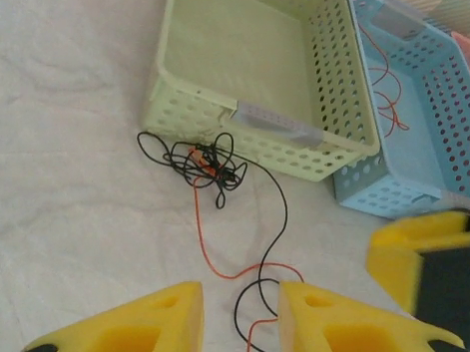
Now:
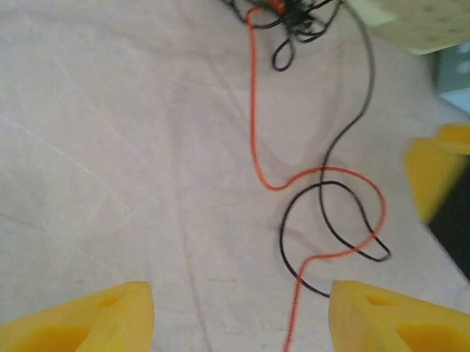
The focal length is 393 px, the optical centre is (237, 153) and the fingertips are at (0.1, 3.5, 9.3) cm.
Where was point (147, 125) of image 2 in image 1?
[145, 252]
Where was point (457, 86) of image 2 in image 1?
[346, 195]
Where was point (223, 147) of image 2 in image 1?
[192, 259]
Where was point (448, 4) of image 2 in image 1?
[313, 152]
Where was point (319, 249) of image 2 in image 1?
[262, 318]
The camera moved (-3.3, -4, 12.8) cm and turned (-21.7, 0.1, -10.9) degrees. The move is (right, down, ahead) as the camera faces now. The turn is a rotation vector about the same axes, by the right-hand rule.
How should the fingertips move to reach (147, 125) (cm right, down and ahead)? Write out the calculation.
In image 1: (145, 252)
Lens distortion: small
Without the rotation = (145, 252) rotated by (21.7, -0.1, 10.9) degrees = (143, 83)
Parallax in y = 83 − 125 = -42 px
Pixels from centre = 83 − 153 = -70 px
Depth = (focal length × move down − pixels from centre × move ahead) / parallax = (393 × (-4) − (-70) × 12.8) / (-42) = (-1572 − (-896)) / (-42) = -676 / (-42) = 16.1 cm
Right of the camera = (x − centre x) × depth / focal length = (147 − 237) × 16.1 / 393 = -3.7 cm
Down from the camera = (y − centre y) × depth / focal length = (125 − 153) × 16.1 / 393 = -1.1 cm
Offset = (right, down, depth) − fingertips = (-3.7, -1.1, 16.1) − (0.1, 3.5, 9.3) = (-3.8, -4.6, 6.8) cm
Would closing now pinch that exact spot? no
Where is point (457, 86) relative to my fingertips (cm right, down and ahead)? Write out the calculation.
In image 1: (346, 195)
Lens distortion: small
Without the rotation = (346, 195) rotated by (21.7, -0.1, 10.9) degrees = (352, 65)
Parallax in x = 352 − 457 = -105 px
Pixels from centre = 352 − 237 = 115 px
Depth = (focal length × move right − pixels from centre × move ahead) / parallax = (393 × (-3.3) − 115 × 12.8) / (-105) = (-1296.9 − 1472) / (-105) = -2768.9 / (-105) = 26.4 cm
Right of the camera ≈ 14.9 cm
Down from the camera ≈ -4.6 cm
Offset = (right, down, depth) − fingertips = (14.9, -4.6, 26.4) − (0.1, 3.5, 9.3) = (14.8, -8.1, 17.1) cm
Would closing now pinch that exact spot? no
